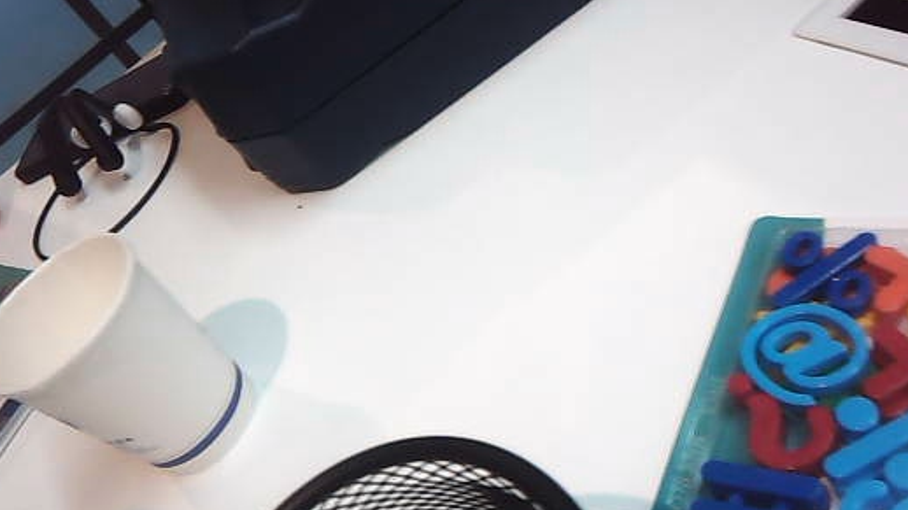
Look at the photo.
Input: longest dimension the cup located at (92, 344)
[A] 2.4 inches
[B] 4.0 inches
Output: [B]
